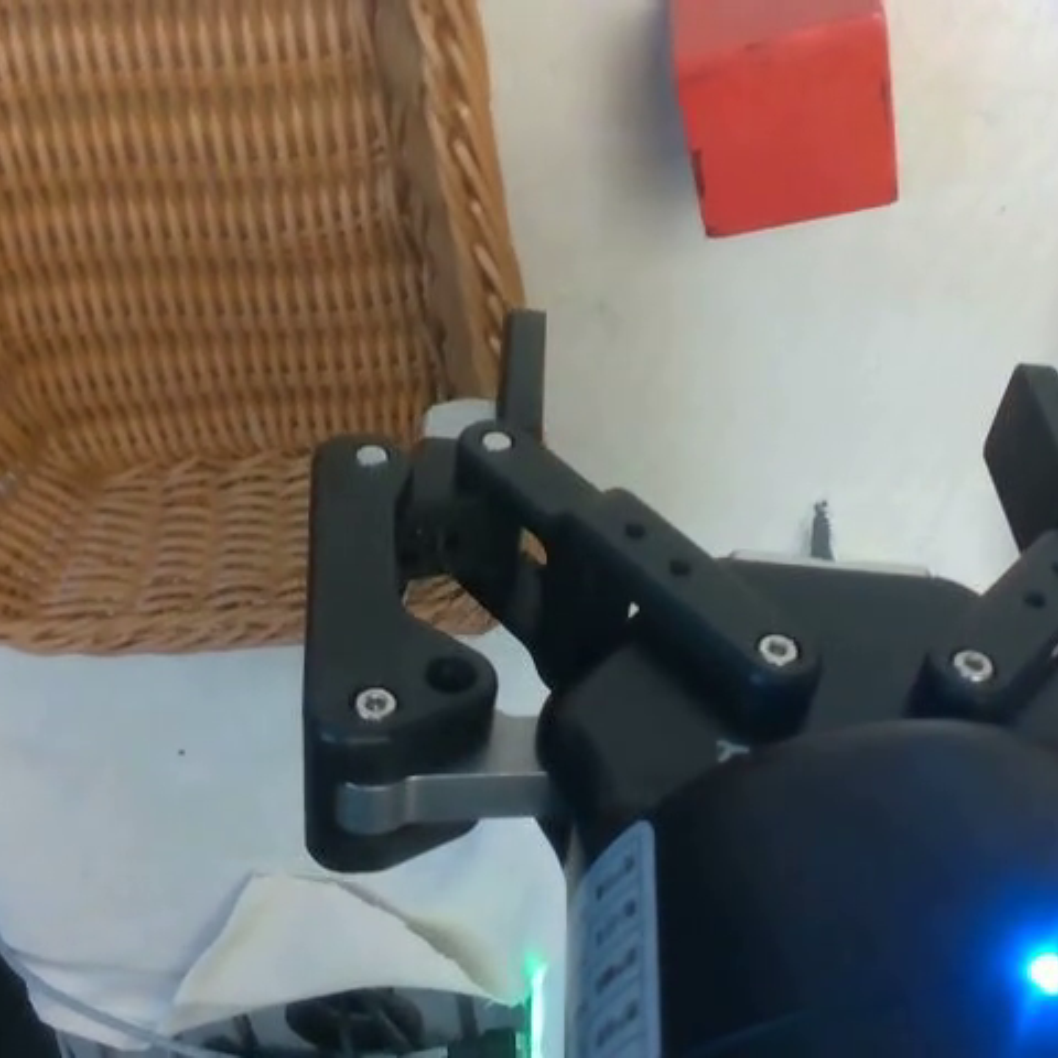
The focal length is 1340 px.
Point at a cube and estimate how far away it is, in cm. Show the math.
Location: (785, 113)
Endpoints: (685, 120), (891, 103)
Size in the image = sqrt((891 - 685)^2 + (120 - 103)^2) = 207 px
Actual size ≈ 4.7 cm
Depth = focal length * actual size / size in the image = 1340 * 4.7 / 207 = 30.4 cm
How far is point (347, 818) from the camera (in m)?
0.143
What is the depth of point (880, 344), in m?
0.412
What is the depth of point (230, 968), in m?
0.650
